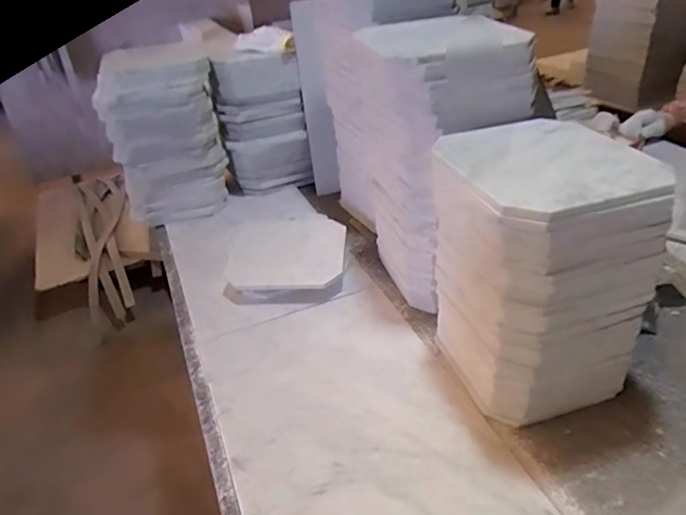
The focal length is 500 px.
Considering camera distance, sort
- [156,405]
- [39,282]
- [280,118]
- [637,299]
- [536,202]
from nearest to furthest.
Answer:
[536,202], [637,299], [280,118], [156,405], [39,282]

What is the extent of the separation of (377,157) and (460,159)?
0.299 meters

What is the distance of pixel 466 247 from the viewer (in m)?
0.555

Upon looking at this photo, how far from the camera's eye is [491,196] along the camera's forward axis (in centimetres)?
48.5

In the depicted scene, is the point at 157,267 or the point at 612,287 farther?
the point at 157,267

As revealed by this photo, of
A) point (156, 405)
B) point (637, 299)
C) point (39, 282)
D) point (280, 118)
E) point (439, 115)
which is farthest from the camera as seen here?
point (39, 282)

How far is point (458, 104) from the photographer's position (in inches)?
23.49

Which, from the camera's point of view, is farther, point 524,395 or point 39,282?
point 39,282

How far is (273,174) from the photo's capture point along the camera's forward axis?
1150mm

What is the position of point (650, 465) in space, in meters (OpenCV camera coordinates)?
(0.349, 0.236, 0.563)

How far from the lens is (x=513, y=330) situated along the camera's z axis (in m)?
0.525

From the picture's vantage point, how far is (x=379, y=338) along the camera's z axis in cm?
73.7

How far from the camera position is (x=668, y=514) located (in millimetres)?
401

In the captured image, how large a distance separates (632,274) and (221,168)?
828mm

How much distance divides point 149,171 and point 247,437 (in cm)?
65.6

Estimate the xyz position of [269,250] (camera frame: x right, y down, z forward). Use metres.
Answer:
(-0.134, -0.013, 0.909)

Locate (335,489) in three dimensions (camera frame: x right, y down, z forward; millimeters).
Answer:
(-9, 260, 557)

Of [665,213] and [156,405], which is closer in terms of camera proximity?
[665,213]

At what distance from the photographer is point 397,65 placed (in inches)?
23.12

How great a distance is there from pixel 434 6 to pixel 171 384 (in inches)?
51.14

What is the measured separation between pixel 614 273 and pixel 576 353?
0.106m

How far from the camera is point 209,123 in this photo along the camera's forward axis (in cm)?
104.6

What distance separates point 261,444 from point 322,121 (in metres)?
0.678
